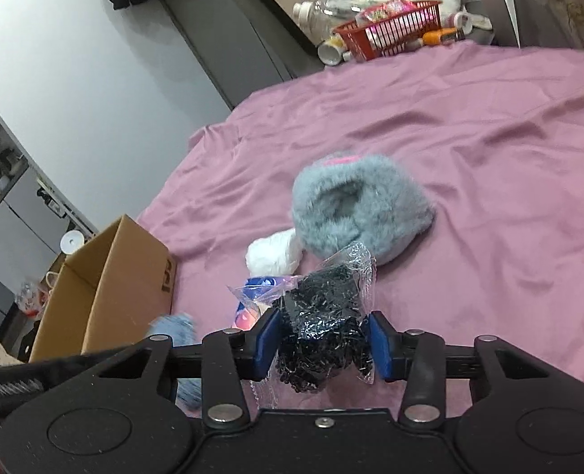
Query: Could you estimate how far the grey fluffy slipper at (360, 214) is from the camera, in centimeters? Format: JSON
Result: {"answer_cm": 21.3}
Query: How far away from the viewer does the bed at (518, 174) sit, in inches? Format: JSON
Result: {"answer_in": 8.5}
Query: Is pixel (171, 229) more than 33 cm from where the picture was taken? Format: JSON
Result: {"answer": true}
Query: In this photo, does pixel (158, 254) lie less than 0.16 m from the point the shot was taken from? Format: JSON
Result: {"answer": false}
